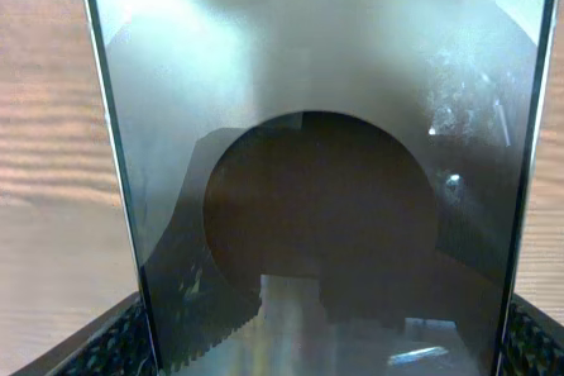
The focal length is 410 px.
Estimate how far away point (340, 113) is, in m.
0.07
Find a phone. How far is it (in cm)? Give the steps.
Position in the image: (324, 70)
Edge pixels: (118, 170), (530, 170)
Size in the image = 530 − 118 = 412 px
True size ≈ 7.6 cm
Depth = focal length × true size ÷ size in the image = 410 × 7.6 ÷ 412 = 7.6 cm
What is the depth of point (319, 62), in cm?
7.1
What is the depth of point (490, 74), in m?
0.07
